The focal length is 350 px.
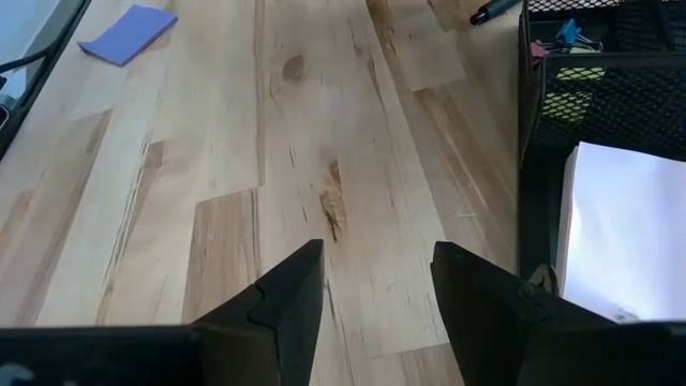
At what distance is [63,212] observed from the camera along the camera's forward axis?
0.230 m

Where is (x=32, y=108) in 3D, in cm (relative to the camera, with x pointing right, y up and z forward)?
(-28.6, 7.8, 31.5)

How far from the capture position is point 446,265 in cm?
9.3

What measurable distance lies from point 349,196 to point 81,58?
1.120 feet

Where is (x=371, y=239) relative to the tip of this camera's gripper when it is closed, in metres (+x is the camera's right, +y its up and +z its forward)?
(0.000, -0.003, 0.059)

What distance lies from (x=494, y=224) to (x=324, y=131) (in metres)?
0.112

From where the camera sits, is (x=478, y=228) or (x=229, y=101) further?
(x=229, y=101)

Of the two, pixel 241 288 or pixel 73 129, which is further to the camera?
pixel 73 129

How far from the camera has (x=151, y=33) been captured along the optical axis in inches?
13.25

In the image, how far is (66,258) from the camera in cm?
20.7

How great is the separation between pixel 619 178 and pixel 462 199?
0.061 m

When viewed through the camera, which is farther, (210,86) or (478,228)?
(210,86)

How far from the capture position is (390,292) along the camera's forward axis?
0.501ft

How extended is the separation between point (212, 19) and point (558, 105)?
12.30 inches

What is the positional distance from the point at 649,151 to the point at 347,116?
0.493 ft

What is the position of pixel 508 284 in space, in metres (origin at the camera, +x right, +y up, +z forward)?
(0.034, -0.019, 0.074)

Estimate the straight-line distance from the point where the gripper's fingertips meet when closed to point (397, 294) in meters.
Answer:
0.050

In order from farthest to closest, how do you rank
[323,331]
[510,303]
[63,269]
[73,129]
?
[73,129] → [63,269] → [323,331] → [510,303]

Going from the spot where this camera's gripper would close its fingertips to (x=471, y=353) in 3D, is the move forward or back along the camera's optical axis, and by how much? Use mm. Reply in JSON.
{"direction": "back", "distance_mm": 29}

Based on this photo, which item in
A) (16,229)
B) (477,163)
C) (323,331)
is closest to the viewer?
(323,331)

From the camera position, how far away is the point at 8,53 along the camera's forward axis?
360 millimetres

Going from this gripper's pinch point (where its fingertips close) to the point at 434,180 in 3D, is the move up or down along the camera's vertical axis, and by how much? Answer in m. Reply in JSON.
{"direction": "up", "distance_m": 0.026}

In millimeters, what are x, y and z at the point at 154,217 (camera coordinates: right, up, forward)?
(-116, -13, 209)

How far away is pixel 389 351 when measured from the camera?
0.140 m

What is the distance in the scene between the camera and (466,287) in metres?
0.081

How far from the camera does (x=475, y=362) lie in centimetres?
7.9

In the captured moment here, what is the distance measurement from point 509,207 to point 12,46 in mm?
505
